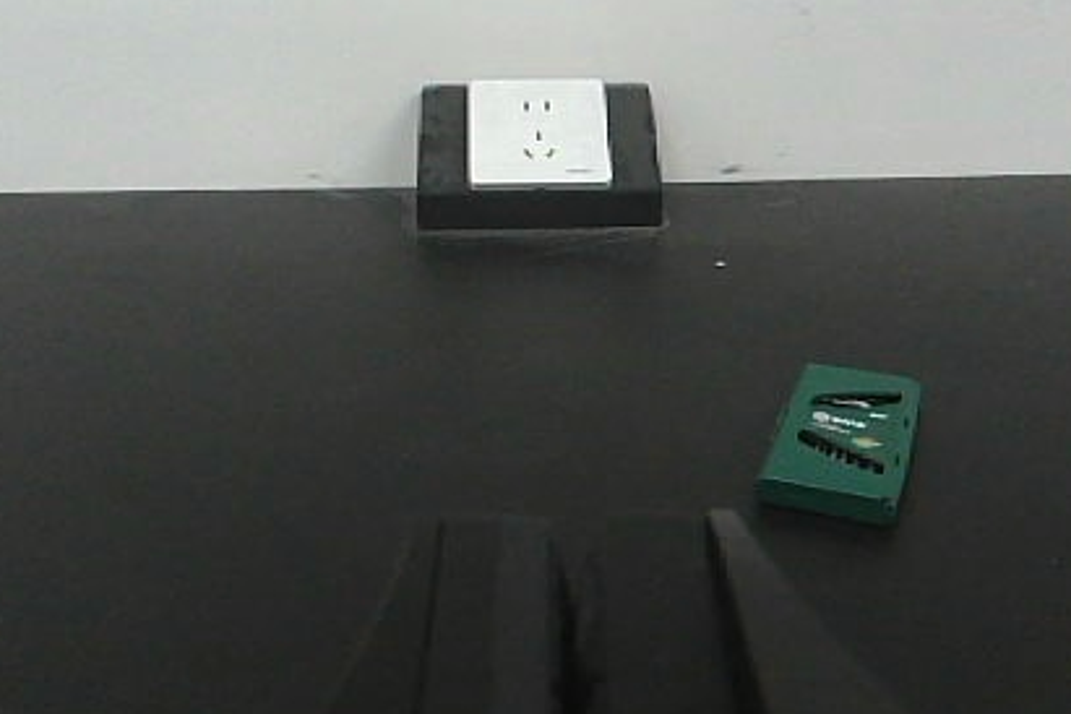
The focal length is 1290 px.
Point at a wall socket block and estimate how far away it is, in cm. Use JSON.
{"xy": [532, 147], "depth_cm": 77.2}
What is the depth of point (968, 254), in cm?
72.5
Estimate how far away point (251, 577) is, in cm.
44.1
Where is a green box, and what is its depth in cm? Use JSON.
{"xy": [848, 446], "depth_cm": 49.8}
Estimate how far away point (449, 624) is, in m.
0.097
